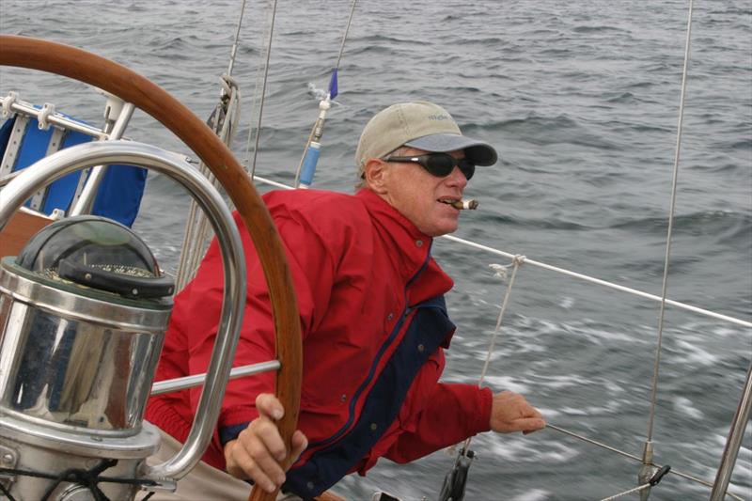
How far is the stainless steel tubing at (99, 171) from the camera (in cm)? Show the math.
Edge pixels: (124, 102), (85, 214)
True size ≈ 23.3 cm
Apparent size = sqrt((124 - 85)^2 + (214 - 102)^2) = 119 px
Focal length ≈ 1900 px
Distance from the camera = focal length * true size / apparent size = 1900 * 23.3 / 119 = 372.0 cm
